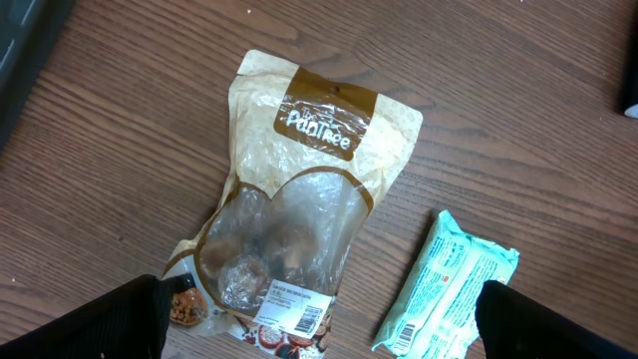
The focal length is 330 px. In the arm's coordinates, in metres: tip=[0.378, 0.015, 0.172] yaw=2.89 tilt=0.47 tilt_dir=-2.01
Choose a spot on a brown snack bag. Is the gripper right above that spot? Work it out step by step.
Brown snack bag: at (324, 135)
Spot straight below the gripper: (300, 226)
Error right in the picture ≈ 0.018 m
Error up in the picture ≈ 0.070 m
Picture right, in the arm's axes = (cos(yaw), sin(yaw)) = (cos(2.89), sin(2.89)) = (-0.969, 0.249)
Picture up, in the arm's axes = (-sin(yaw), cos(yaw)) = (-0.249, -0.969)
Move = error right × picture right + error up × picture up = 0.018 × (-0.969, 0.249) + 0.070 × (-0.249, -0.969) = (-0.035, -0.063) m
Target = tip + move = (0.378, 0.015) + (-0.035, -0.063) = (0.343, -0.048) m
Length of the move = √((-0.035)² + (-0.063)²) = 0.072 m
Lined up (within 0.02 m)? 0.072 ≥ 0.02, so no
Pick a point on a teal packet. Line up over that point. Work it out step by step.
Teal packet: at (429, 330)
Spot straight below the gripper: (300, 226)
Error right in the picture ≈ 0.106 m
Error up in the picture ≈ -0.087 m
Picture right, in the arm's axes = (cos(yaw), sin(yaw)) = (cos(2.89), sin(2.89)) = (-0.969, 0.249)
Picture up, in the arm's axes = (-sin(yaw), cos(yaw)) = (-0.249, -0.969)
Move = error right × picture right + error up × picture up = 0.106 × (-0.969, 0.249) + (-0.087) × (-0.249, -0.969) = (-0.081, 0.111) m
Target = tip + move = (0.378, 0.015) + (-0.081, 0.111) = (0.297, 0.126) m
Length of the move = √((-0.081)² + 0.111²) = 0.137 m
Already lined up (within 0.02 m)? 0.137 ≥ 0.02, so no
